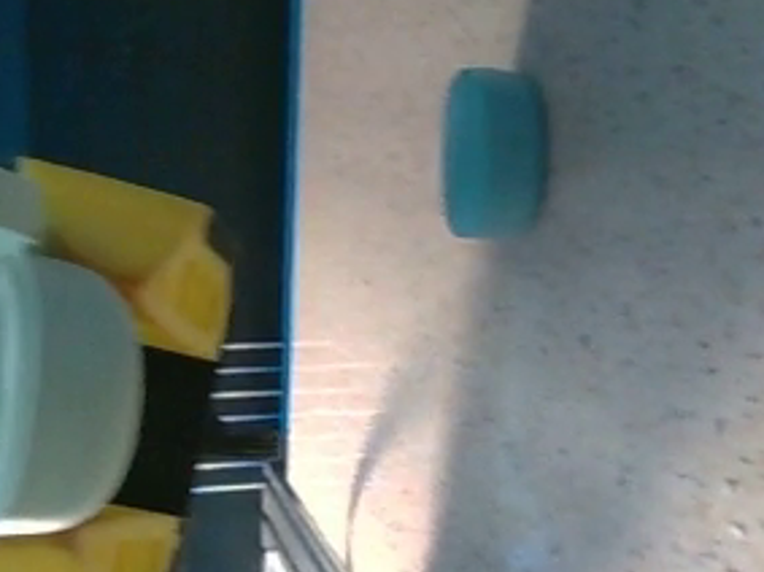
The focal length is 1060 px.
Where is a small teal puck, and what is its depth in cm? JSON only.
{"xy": [492, 122], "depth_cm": 35.2}
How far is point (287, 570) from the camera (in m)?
0.743
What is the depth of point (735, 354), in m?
0.269
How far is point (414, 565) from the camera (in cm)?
50.1
